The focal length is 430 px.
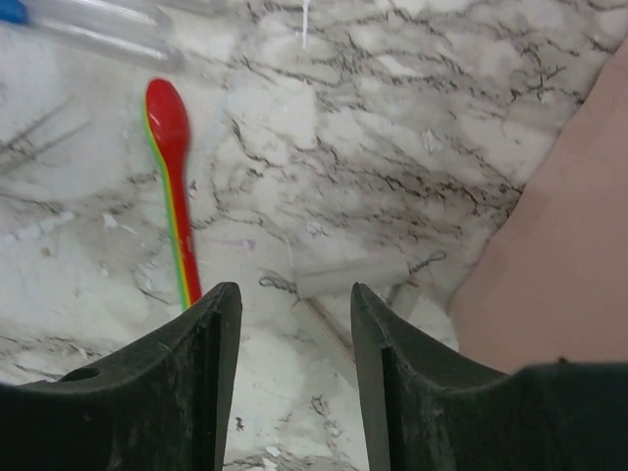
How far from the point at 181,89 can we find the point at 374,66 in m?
0.09

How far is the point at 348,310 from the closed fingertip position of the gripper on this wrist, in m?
0.08

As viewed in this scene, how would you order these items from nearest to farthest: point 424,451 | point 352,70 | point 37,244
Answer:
point 424,451
point 352,70
point 37,244

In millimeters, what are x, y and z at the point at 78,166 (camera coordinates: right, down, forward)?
(-113, -33, 202)

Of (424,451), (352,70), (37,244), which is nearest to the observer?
(424,451)

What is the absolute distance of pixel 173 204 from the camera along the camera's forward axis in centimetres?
20.1

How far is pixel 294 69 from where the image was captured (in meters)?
0.19

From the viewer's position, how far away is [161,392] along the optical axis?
72 millimetres

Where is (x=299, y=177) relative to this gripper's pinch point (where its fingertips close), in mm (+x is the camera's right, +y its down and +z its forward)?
(0, -48, 54)

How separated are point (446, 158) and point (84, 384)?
7.04 inches

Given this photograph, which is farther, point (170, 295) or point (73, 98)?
point (170, 295)

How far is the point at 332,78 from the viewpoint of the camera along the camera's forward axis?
7.56 inches

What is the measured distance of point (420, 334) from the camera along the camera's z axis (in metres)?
0.10

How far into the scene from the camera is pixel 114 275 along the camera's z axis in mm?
216

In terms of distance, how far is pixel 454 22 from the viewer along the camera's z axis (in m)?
0.19

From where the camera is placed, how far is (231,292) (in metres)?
0.13

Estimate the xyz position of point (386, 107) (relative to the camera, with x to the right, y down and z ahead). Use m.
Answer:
(0.033, -0.059, 0.195)

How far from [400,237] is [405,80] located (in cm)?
7.3

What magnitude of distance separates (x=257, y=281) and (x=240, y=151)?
65 mm

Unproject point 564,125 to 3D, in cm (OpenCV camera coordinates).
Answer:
(11.6, -5.1, 19.7)

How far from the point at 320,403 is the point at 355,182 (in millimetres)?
124

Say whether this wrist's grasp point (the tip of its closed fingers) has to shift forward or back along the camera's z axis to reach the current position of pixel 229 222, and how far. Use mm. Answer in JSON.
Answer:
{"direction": "forward", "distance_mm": 60}

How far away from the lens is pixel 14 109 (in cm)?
19.5

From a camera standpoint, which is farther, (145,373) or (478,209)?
(478,209)

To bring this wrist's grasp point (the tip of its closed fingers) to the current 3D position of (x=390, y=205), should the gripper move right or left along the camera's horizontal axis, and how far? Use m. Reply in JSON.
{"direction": "right", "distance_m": 0.044}

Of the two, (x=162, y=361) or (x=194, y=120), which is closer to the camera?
(x=162, y=361)
